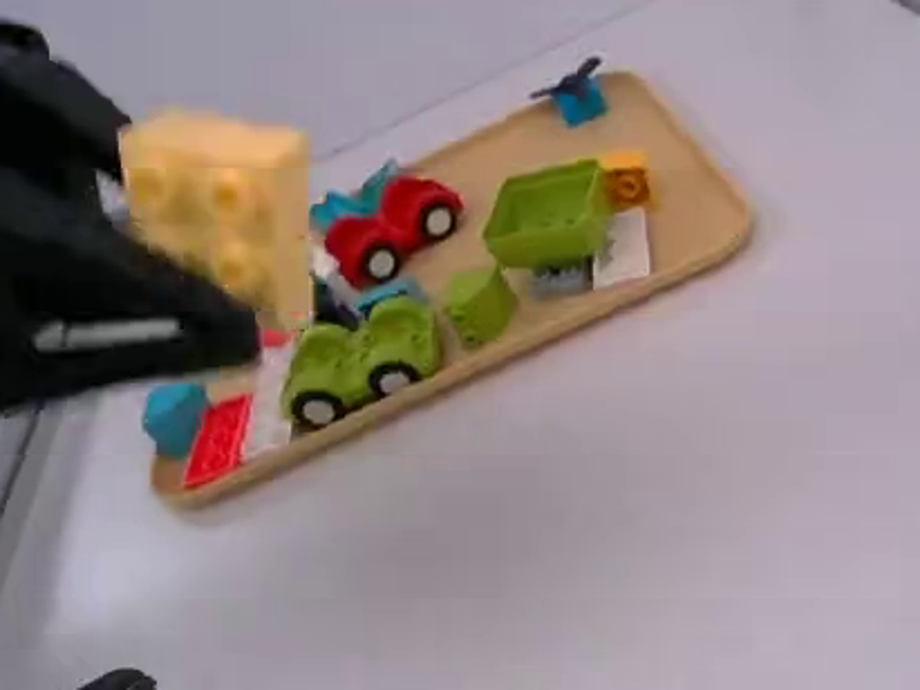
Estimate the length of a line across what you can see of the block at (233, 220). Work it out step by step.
Physical span ≈ 3.5 cm
Opposite edges: (132, 222), (306, 219)
Span in the image = sqrt((306 - 132)^2 + (222 - 219)^2) = 174 px
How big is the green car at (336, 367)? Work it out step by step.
Physical span ≈ 9.4 cm
Opposite edges: (283, 394), (436, 319)
Span in the image = sqrt((436 - 283)^2 + (394 - 319)^2) = 170 px
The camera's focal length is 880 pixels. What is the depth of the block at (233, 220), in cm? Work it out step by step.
Distance = focal length * physical span / span in the image = 880 * 3.5 / 174 = 17.7 cm
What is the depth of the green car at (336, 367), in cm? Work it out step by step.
Distance = focal length * physical span / span in the image = 880 * 9.4 / 170 = 48.7 cm
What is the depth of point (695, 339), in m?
0.446
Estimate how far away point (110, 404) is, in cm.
61.5
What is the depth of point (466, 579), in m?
0.391
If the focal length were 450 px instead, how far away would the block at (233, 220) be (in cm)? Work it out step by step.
Distance = focal length * physical span / span in the image = 450 * 3.5 / 174 = 9.1 cm
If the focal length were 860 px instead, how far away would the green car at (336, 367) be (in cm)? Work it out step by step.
Distance = focal length * physical span / span in the image = 860 * 9.4 / 170 = 47.6 cm
